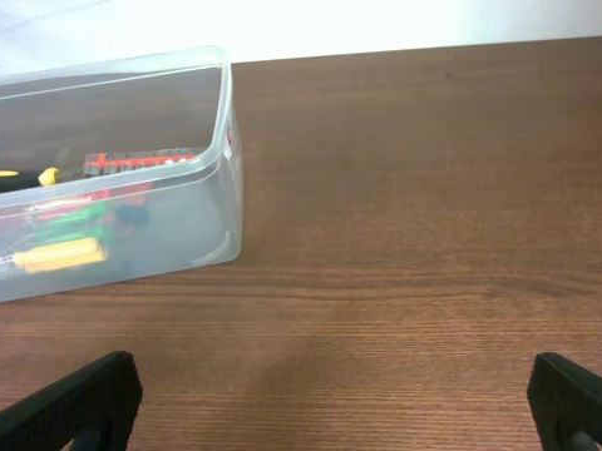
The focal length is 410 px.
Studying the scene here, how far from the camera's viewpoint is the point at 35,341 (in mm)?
290

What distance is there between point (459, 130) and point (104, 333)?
357mm

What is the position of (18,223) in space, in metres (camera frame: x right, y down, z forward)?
(-0.173, -0.001, 0.262)

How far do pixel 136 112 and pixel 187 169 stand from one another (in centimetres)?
19.2

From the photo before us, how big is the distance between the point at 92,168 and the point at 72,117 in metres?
0.057

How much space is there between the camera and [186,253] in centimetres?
30.3

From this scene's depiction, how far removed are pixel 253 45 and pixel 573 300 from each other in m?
0.502

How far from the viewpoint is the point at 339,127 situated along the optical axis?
17.04 inches

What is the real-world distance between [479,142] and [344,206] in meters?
0.155

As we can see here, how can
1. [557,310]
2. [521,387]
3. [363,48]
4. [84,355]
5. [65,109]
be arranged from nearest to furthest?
[521,387] < [557,310] < [84,355] < [65,109] < [363,48]

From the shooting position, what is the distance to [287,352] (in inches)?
10.04

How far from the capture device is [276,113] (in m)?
0.473

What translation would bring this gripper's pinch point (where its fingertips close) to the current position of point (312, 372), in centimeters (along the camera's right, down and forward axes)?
(0.0, 5.3, 14.8)

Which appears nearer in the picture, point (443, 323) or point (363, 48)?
point (443, 323)

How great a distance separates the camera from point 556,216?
30.1cm

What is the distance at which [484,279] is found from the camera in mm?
270

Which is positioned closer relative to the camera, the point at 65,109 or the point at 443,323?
the point at 443,323

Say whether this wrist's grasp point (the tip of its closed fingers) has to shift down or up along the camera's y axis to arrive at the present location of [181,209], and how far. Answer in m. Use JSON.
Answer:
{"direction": "up", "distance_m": 0.045}

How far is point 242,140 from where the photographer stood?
43.9 centimetres

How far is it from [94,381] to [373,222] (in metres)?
0.264

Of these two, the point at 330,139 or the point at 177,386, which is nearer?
the point at 177,386

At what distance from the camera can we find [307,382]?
0.239 metres

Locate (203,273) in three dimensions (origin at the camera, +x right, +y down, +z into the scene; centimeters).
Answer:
(-7.2, 3.6, 31.2)

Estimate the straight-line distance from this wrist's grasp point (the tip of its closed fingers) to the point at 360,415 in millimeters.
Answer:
146

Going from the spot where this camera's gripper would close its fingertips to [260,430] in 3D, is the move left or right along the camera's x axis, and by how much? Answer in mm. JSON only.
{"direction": "left", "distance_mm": 29}

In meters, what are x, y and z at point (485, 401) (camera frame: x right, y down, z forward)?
(0.102, 0.097, 0.215)

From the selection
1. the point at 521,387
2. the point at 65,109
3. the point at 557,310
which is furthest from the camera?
the point at 65,109
